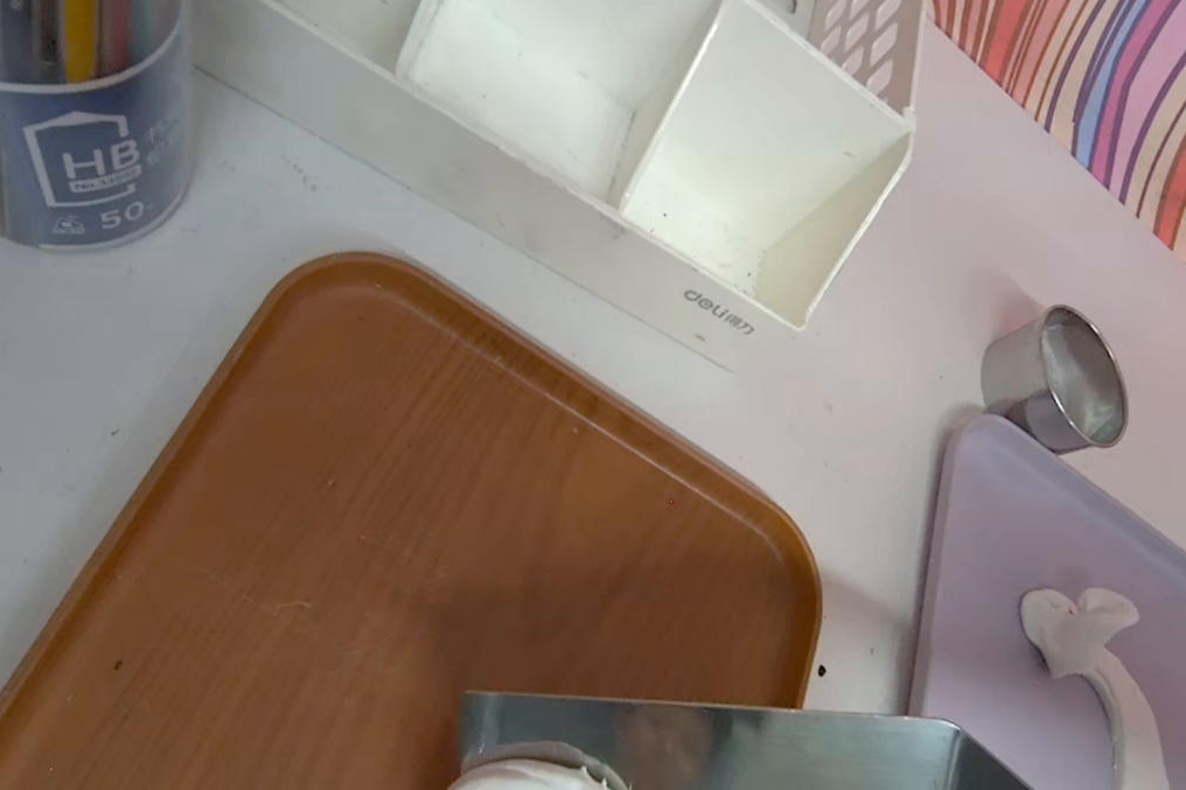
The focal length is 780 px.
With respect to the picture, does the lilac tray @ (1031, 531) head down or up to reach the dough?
Down.
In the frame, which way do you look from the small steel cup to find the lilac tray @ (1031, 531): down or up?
Down.
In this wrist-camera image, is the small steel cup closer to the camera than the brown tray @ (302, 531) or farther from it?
Farther.
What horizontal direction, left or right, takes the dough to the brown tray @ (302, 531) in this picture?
Left.
